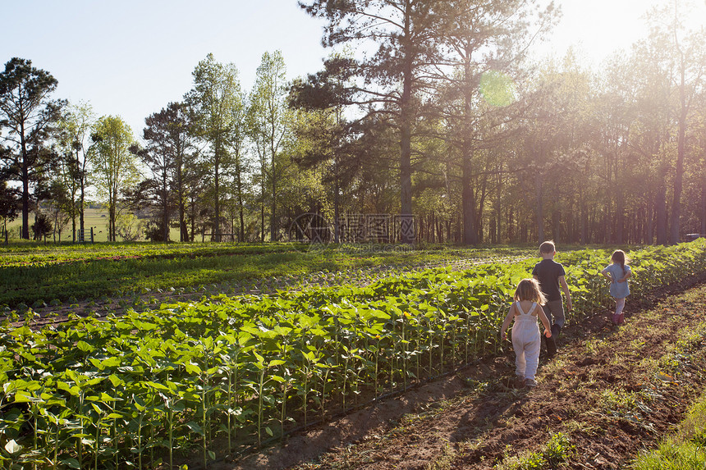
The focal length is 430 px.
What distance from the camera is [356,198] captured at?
4334 centimetres

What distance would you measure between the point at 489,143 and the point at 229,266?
1531cm

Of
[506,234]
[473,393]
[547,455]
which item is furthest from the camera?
[506,234]

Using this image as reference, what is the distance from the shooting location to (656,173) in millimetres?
29562

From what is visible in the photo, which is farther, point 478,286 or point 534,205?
point 534,205

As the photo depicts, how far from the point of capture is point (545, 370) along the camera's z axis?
5.51m

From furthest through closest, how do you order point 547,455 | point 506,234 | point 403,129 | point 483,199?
point 506,234
point 483,199
point 403,129
point 547,455

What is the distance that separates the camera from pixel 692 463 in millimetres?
2887

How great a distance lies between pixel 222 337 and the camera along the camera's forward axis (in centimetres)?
355

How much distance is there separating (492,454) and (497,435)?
1.19 ft

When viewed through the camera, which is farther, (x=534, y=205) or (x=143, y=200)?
(x=143, y=200)

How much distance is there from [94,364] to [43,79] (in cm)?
4433

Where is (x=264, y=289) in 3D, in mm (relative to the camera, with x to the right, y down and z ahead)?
(-2015, 1256, 9836)

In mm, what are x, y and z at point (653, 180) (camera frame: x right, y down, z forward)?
(22218, -4001, 31812)

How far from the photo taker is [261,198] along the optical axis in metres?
36.2

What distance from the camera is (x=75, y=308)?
809 cm

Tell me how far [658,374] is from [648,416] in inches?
45.7

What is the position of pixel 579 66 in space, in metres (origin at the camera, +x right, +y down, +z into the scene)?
(15.58, -11.59, 29.67)

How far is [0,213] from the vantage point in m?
37.8

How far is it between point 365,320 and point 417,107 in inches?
674

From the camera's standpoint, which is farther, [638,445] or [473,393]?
[473,393]

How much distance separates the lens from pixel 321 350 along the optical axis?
175 inches

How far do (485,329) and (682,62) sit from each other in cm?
2777
